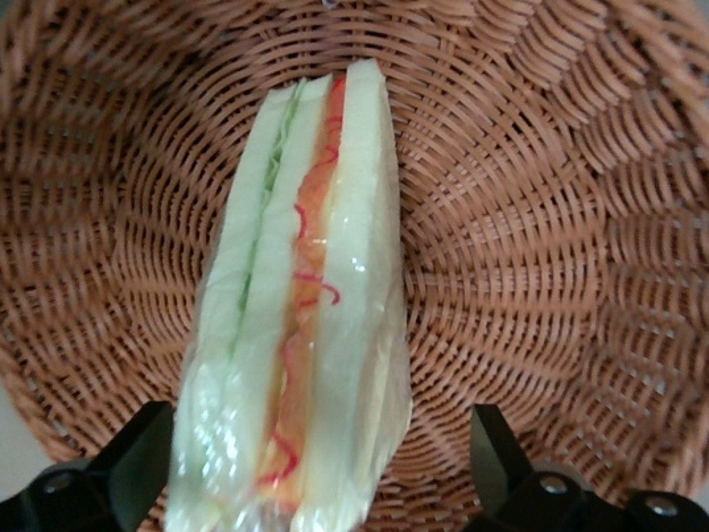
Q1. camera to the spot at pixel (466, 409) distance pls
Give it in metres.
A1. Maybe 0.232 metres.

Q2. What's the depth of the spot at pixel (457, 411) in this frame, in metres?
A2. The spot at pixel (457, 411) sits about 0.231 metres away.

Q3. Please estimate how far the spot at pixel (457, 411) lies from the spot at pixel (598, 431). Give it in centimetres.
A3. Around 5.8 centimetres, point to point.

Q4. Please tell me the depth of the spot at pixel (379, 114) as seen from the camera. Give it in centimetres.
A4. It's 16.8 centimetres away.

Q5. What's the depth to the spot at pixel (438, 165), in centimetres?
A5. That's 19.8 centimetres.

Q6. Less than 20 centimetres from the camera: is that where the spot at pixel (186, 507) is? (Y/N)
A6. Y

